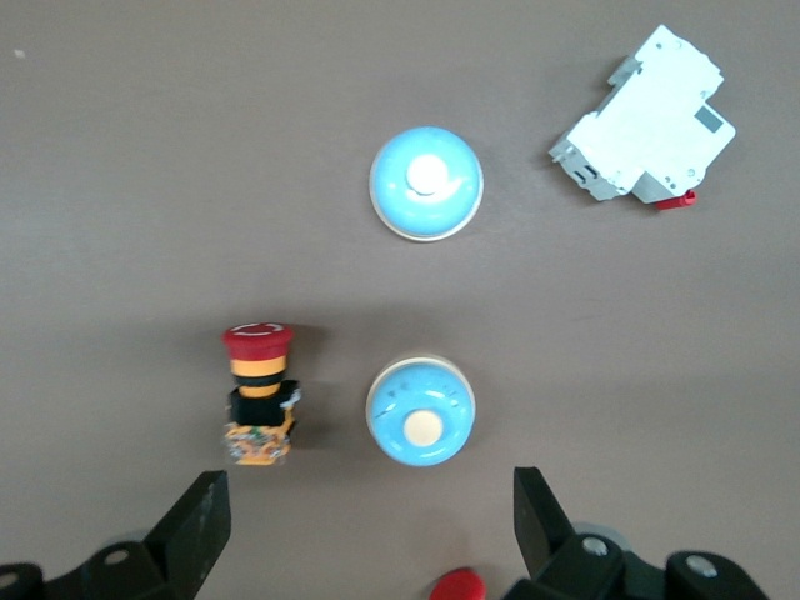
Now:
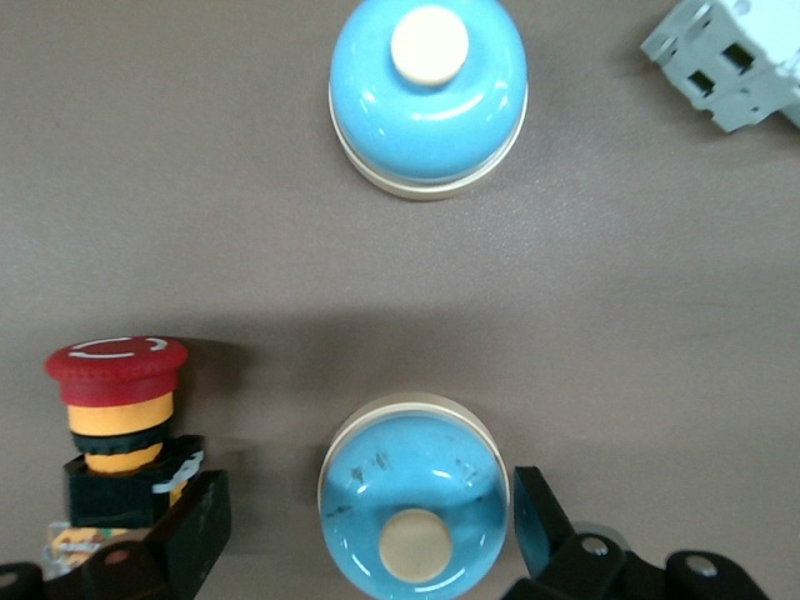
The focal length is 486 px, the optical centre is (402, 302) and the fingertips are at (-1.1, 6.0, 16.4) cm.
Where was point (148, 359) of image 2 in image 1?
[273, 336]
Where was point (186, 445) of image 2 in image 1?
[292, 384]
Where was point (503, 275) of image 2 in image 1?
[471, 285]
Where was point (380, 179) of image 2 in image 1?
[399, 232]
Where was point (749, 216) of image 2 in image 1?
[611, 249]
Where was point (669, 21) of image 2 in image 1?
[559, 146]
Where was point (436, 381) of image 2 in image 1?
[433, 346]
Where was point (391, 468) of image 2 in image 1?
[409, 390]
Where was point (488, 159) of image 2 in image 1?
[460, 223]
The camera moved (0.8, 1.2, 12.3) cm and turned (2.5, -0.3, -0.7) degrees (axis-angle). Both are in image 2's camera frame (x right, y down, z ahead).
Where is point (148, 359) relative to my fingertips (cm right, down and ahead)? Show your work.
Match in image 1: (273, 336)
Lens distortion: small
Corrected for the turn = (273, 336) rotated by (-2.5, 0.3, 0.7) degrees = (275, 356)
Disparity in x = 275 - 148 = 127 px
Pixels from centre = 275 - 402 = -127 px
Depth = (focal length · move right - pixels from centre · move ahead) / disparity = (486 · 0.8 - (-127) · 12.3) / 127 = (388.8 - (-1562.1)) / 127 = 1950.9 / 127 = 15.4 cm
Right of the camera ≈ -8.2 cm
Down from the camera ≈ 1.8 cm
Offset = (right, down, depth) - fingertips = (-8.2, 1.8, 15.4) - (-1.1, 6.0, 16.4) = (-7.1, -4.2, -1.0) cm
Between the fingers? no
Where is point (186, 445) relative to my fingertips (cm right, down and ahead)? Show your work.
Match in image 1: (292, 384)
Lens distortion: small
Corrected for the turn = (292, 384) rotated by (-2.5, 0.3, 0.7) degrees = (293, 405)
Disparity in x = 293 - 186 = 107 px
Pixels from centre = 293 - 402 = -109 px
Depth = (focal length · move right - pixels from centre · move ahead) / disparity = (486 · 0.8 - (-109) · 12.3) / 107 = (388.8 - (-1340.7)) / 107 = 1729.5 / 107 = 16.2 cm
Right of the camera = (x - centre x) · depth / focal length = (186 - 402) · 16.2 / 486 = -7.2 cm
Down from the camera = (y - centre y) · depth / focal length = (445 - 302) · 16.2 / 486 = 4.8 cm
Offset = (right, down, depth) - fingertips = (-7.2, 4.8, 16.2) - (-1.1, 6.0, 16.4) = (-6.1, -1.2, -0.2) cm
Between the fingers? no
